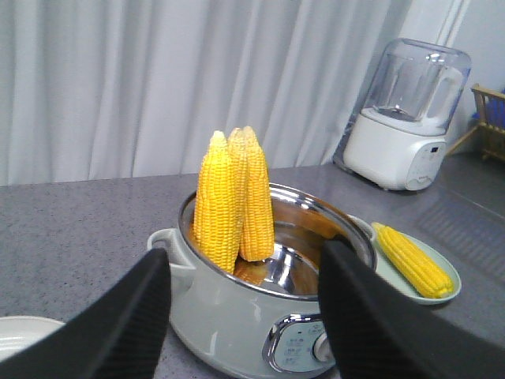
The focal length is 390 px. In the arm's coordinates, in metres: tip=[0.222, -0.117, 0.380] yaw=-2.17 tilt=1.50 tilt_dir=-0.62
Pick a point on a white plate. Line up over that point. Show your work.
White plate: at (20, 331)
Going straight down, the gripper lands: below the image
Gap right in the image: about -0.169 m
Gap up in the image: about 0.205 m
Image right, in the arm's axes = (cos(yaw), sin(yaw)) = (cos(-2.17), sin(-2.17)) = (-0.564, -0.826)
Image up, in the arm's axes = (-sin(yaw), cos(yaw)) = (0.826, -0.564)
Move = gap right * image right + gap up * image up = -0.169 * (-0.564, -0.826) + 0.205 * (0.826, -0.564) = (0.265, 0.024) m
New position = tip + move = (0.222, -0.117) + (0.265, 0.024) = (0.487, -0.093) m
Length of the move = sqrt(0.265^2 + 0.024^2) = 0.266 m
Lined up before the move (within 0.02 m)? 0.266 >= 0.02, so no
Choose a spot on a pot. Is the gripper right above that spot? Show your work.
Pot: at (251, 323)
Going straight down, the gripper lands: below the image
Gap right in the image: about 0.058 m
Gap up in the image: about 0.185 m
Image right, in the arm's axes = (cos(yaw), sin(yaw)) = (cos(-2.17), sin(-2.17)) = (-0.564, -0.826)
Image up, in the arm's axes = (-sin(yaw), cos(yaw)) = (0.826, -0.564)
Move = gap right * image right + gap up * image up = 0.058 * (-0.564, -0.826) + 0.185 * (0.826, -0.564) = (0.120, -0.152) m
New position = tip + move = (0.222, -0.117) + (0.120, -0.152) = (0.342, -0.269) m
Length of the move = sqrt(0.120^2 + (-0.152)^2) = 0.194 m
Lined up (within 0.02 m)? 0.194 >= 0.02, so no
